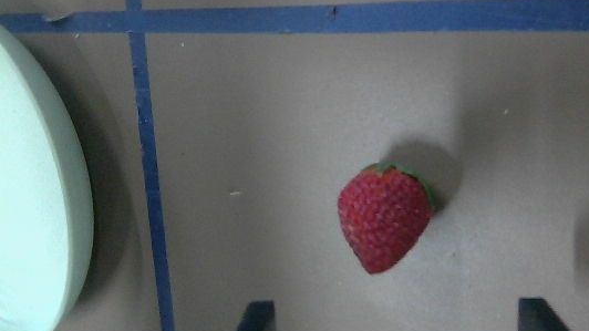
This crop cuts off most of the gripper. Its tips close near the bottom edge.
The left-right offset of the plate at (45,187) with respect to the end effector is 6.9 in left.
The left-right offset of the strawberry with respect to the end effector is 0.1 in left.
In tool coordinates, the vertical delta from the gripper's pointing axis to the strawberry is 1.3 in up.
The forward distance from the fingertips along the approach axis to the strawberry is 0.4 in.
In the camera picture, the vertical way to aim at the plate is up.
